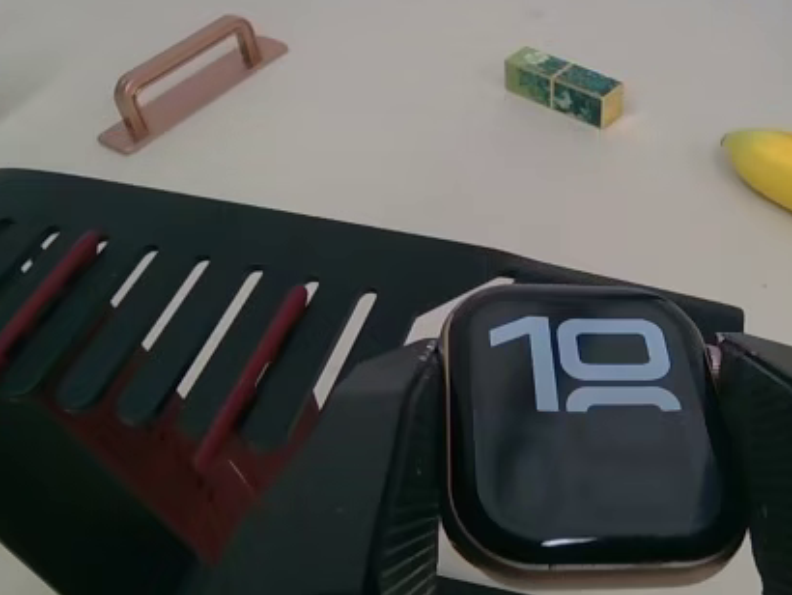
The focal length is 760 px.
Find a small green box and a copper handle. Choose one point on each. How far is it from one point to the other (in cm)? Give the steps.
Small green box: pixel (557, 84), depth ≈ 43.9 cm
Copper handle: pixel (215, 33), depth ≈ 47.1 cm
Offset across the image ≈ 21.5 cm
Depth offset = 47.1 − 43.9 = 3.2 cm
Straight-line distance = √(offset across the image² + depth offset²) = √(21.5² + 3.2²) = 21.7 cm
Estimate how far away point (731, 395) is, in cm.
9.3
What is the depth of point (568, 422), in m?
0.091
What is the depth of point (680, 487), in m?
0.086
